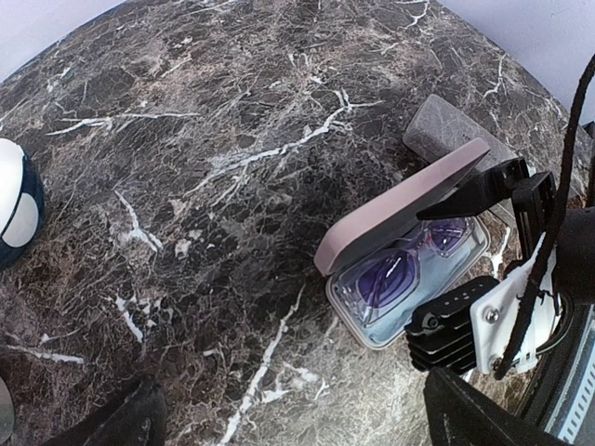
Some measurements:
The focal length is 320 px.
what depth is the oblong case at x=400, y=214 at Close to 18.9 cm.
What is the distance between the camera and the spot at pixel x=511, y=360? Around 10.9 cm.
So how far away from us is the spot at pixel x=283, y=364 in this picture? I'd say 21.7 cm.
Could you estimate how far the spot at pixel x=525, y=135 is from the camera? 34.9 cm.
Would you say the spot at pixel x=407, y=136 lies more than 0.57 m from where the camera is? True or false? False
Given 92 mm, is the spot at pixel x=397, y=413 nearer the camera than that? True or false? False
